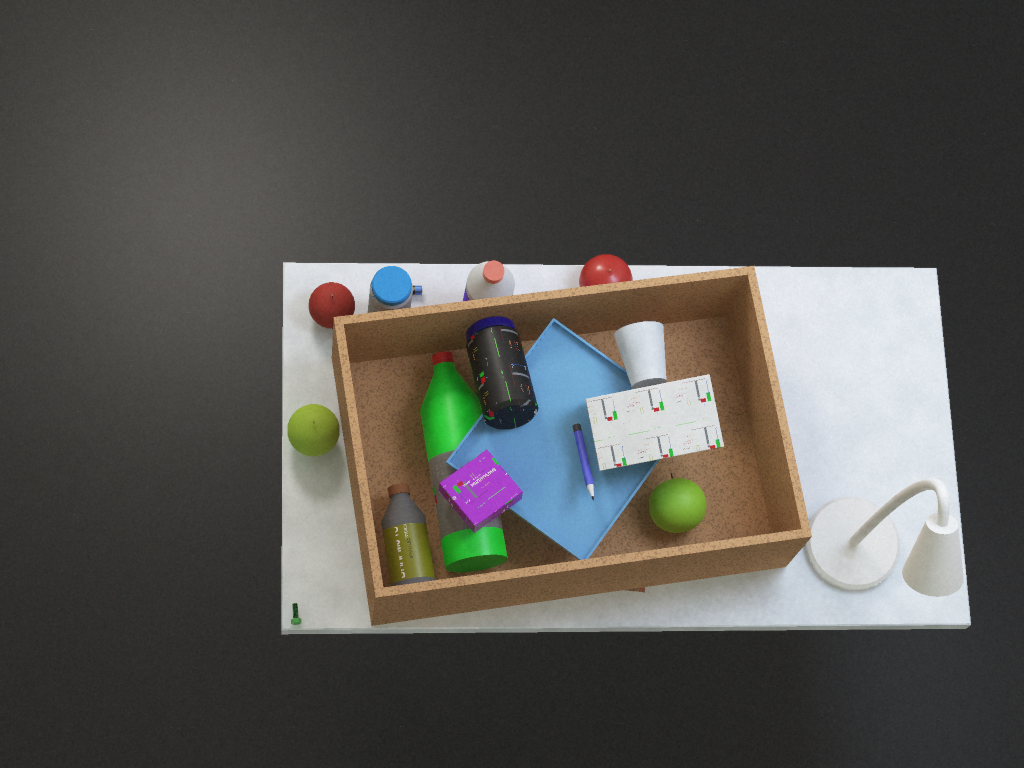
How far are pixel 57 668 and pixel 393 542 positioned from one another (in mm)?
892

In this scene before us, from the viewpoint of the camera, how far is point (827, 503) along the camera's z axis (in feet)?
10.571

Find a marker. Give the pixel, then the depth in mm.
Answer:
(584, 458), 3087 mm

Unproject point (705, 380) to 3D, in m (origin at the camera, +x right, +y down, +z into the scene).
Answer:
(0.264, -0.005, 3.049)

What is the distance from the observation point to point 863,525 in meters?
3.122

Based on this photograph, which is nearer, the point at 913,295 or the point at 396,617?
the point at 396,617

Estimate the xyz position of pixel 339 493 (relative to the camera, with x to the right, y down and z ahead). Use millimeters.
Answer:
(-245, 156, 3174)

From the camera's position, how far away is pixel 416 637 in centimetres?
378.9

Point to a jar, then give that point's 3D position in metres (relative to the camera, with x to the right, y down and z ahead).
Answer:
(500,373), at (-0.016, -0.014, 3.079)

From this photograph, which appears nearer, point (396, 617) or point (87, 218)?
point (396, 617)

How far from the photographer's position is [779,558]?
10.298 feet

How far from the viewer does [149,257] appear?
3.966m

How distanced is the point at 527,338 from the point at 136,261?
0.993m

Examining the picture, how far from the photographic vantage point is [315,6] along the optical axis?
163.66 inches

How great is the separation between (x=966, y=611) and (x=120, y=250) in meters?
1.647

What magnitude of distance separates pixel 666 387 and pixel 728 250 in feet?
3.499

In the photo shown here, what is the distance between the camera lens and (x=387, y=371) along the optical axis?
3237 millimetres

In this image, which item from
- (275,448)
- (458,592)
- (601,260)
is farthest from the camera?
(275,448)

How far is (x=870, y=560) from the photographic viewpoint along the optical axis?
10.487ft
